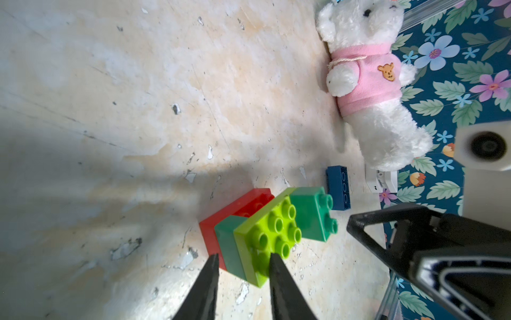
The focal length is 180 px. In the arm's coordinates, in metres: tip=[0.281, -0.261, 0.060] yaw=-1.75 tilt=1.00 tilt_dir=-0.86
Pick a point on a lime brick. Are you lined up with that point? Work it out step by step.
Lime brick: at (265, 231)
Where the gripper would land if lowered vertically: (246, 262)
Error right in the picture ≈ 0.010 m
Error up in the picture ≈ 0.014 m
Picture right, in the arm's axes = (cos(yaw), sin(yaw)) = (cos(-1.75), sin(-1.75)) = (-0.178, -0.984)
Picture up, in the arm's axes = (-sin(yaw), cos(yaw)) = (0.984, -0.178)
Move = error right × picture right + error up × picture up = 0.010 × (-0.178, -0.984) + 0.014 × (0.984, -0.178) = (0.012, -0.012) m
Goal = tip + move = (0.281, -0.261) + (0.012, -0.012) = (0.293, -0.273) m
Length of the move = √(0.012² + (-0.012)²) = 0.017 m
Lined up (within 0.02 m)? 0.017 < 0.02, so yes
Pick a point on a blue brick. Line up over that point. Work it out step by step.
Blue brick: at (338, 188)
Where the gripper would land if lowered vertically: (246, 262)
Error right in the picture ≈ 0.224 m
Error up in the picture ≈ 0.053 m
Picture right, in the arm's axes = (cos(yaw), sin(yaw)) = (cos(-1.75), sin(-1.75)) = (-0.178, -0.984)
Picture up, in the arm's axes = (-sin(yaw), cos(yaw)) = (0.984, -0.178)
Move = error right × picture right + error up × picture up = 0.224 × (-0.178, -0.984) + 0.053 × (0.984, -0.178) = (0.012, -0.230) m
Goal = tip + move = (0.281, -0.261) + (0.012, -0.230) = (0.293, -0.491) m
Length of the move = √(0.012² + (-0.230)²) = 0.230 m
Lined up before moving (within 0.02 m)? 0.230 ≥ 0.02, so no
